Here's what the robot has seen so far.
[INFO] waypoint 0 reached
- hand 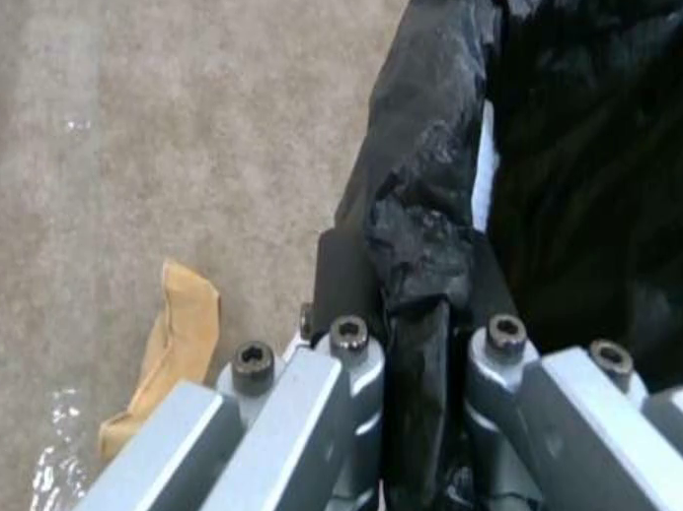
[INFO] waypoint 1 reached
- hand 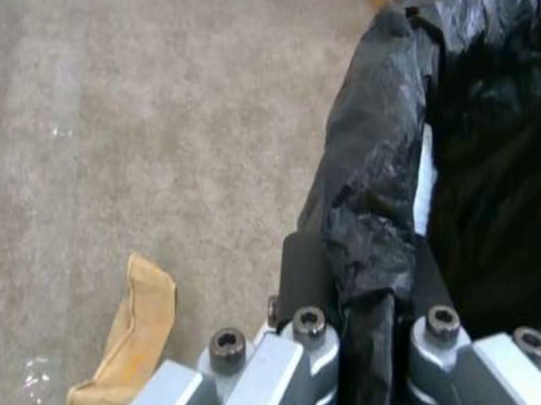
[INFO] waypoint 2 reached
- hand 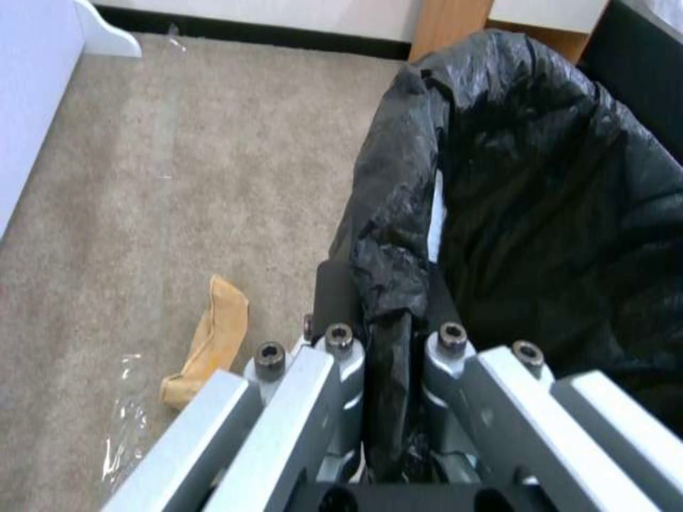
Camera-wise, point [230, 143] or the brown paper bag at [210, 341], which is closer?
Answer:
brown paper bag at [210, 341]
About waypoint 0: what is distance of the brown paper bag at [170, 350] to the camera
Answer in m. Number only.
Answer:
0.534
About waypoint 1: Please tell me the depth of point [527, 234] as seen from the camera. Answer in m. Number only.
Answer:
0.191
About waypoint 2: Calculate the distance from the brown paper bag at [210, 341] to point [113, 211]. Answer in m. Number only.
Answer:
0.337
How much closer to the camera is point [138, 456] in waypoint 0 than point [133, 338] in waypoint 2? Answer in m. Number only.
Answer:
0.501
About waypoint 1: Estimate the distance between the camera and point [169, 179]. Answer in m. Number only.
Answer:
0.755
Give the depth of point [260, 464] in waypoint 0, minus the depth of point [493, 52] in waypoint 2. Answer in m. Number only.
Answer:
-0.098
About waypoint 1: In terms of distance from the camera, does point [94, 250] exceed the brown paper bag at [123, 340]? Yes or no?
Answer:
Yes.
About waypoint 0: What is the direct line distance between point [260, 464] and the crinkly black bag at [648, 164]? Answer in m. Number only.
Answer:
0.189
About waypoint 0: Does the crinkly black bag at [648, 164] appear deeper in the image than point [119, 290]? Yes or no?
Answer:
No.
